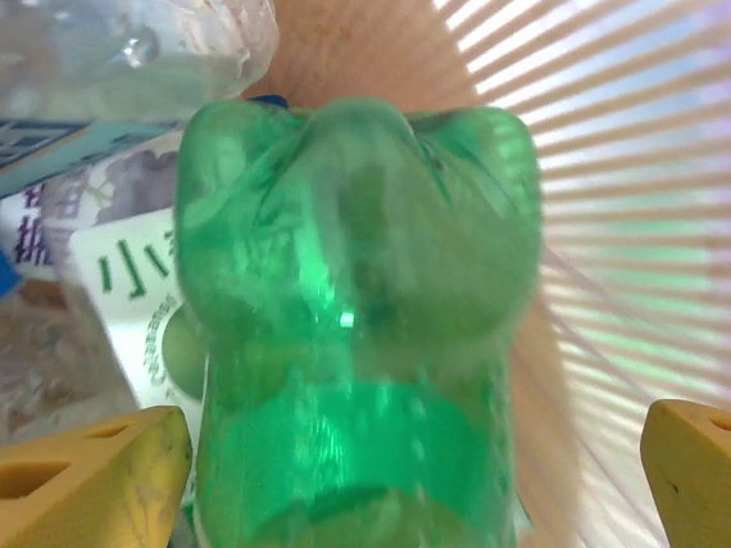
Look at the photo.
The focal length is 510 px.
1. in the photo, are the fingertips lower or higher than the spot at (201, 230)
lower
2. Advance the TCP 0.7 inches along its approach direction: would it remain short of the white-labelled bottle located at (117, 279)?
yes
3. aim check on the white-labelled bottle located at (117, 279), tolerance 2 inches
no
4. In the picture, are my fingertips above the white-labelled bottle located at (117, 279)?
no
